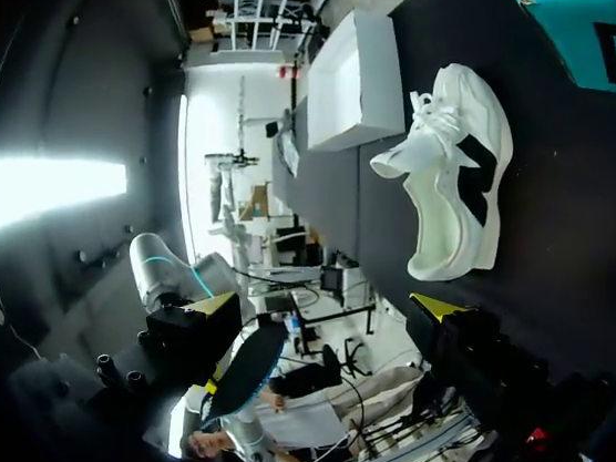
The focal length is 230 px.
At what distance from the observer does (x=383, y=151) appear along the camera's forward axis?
1.601 feet

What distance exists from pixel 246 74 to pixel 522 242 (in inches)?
199.86

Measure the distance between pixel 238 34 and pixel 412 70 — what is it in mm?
4782

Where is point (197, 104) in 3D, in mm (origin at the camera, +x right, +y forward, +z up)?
(-2282, 3864, 2481)

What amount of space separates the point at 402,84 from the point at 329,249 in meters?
2.219

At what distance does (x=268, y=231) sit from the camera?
462.0 centimetres

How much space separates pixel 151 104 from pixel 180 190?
1.966m

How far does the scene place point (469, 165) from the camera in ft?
0.676

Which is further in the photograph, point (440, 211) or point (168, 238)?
point (168, 238)

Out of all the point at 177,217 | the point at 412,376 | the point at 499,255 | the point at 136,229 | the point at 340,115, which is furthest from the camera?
the point at 177,217

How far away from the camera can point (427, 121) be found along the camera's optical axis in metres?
0.222

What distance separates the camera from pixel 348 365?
8.276ft

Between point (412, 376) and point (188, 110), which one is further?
point (188, 110)

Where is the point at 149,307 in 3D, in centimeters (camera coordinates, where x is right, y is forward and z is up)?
(-29.5, 34.5, -14.5)

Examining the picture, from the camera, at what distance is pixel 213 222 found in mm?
1527

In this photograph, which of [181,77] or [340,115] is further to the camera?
[181,77]

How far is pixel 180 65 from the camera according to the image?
3443 millimetres

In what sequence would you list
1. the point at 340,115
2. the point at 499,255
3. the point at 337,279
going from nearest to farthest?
the point at 499,255 < the point at 340,115 < the point at 337,279

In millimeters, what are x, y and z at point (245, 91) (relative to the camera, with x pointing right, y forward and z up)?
(-1307, 3984, 2753)

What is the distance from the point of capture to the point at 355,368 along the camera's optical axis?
2.458 metres

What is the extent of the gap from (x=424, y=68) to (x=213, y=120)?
4666mm

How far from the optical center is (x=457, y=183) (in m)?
0.208

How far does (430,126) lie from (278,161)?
2.070 m
